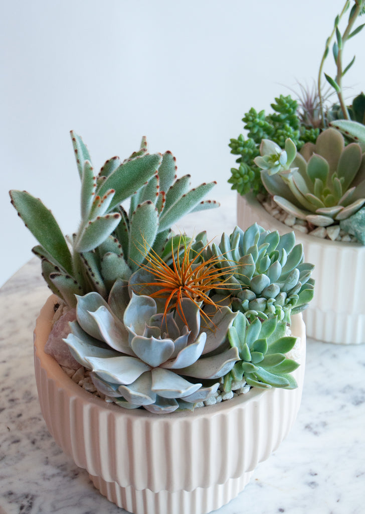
### How far apart, point to point, are the planter rim at (118, 409) and the pale blue echeveria rosette at (150, 350)?
Approx. 48 mm.

### How far is the pale blue echeveria rosette at (150, 350) from where the picture was taken?
Approx. 566 mm.

### Camera-to-planter rim at (118, 409) range?
Approx. 578 mm.

### Give me the direct distance from the succulent arrangement at (164, 289) to the pink quartz crystal at (60, 345).
Approx. 84 mm.

### Any idea how far point (282, 341) is from the orange air plant at (186, 278)?
Approx. 79 mm.

### Let me know whether the succulent arrangement at (164, 289) is farther from the camera than 400 mm.
Yes.

### Is the orange air plant at (186, 278) nearer than 300 mm to the camera or not?
No.

### Calculate the distance from point (276, 424) to point (341, 370).
Approx. 231 mm.

